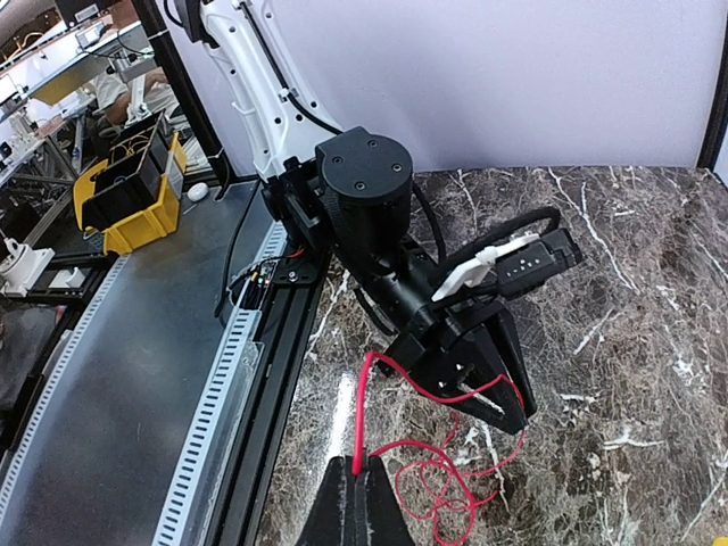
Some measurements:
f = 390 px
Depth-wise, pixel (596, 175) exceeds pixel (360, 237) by 30.5 centimeters.
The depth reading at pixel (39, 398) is 51.7 centimeters.
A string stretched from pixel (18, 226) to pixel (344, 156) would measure 353.7 centimeters.
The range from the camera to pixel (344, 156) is 24.5 centimeters.
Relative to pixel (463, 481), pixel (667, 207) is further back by 15.0 centimeters.
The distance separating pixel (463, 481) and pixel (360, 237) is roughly 25.4 centimeters.
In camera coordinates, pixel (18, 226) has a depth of 240.6 centimeters.
